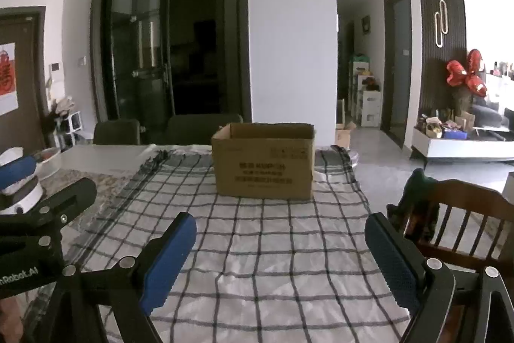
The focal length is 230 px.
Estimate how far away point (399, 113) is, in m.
2.949
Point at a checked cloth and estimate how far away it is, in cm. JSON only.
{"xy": [280, 289], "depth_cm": 30.8}
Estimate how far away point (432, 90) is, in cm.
212.7
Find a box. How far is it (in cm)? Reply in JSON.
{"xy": [259, 161], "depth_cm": 50.7}
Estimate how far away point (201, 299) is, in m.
0.281
